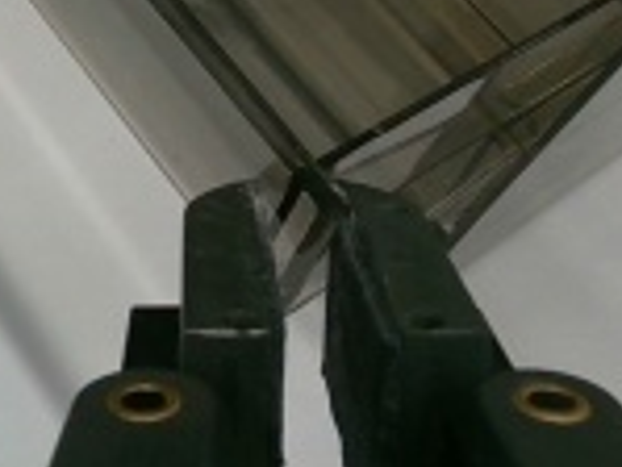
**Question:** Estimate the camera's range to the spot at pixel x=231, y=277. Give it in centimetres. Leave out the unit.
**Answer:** 8.4

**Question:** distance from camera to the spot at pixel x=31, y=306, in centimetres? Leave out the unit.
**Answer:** 18.7

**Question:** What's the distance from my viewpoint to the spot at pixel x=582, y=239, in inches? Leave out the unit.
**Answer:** 9.0

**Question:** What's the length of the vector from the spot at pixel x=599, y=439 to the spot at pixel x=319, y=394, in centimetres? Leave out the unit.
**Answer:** 12.7

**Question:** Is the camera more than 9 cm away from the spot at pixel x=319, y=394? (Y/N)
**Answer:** Y

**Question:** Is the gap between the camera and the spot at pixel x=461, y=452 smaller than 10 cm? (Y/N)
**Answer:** Y

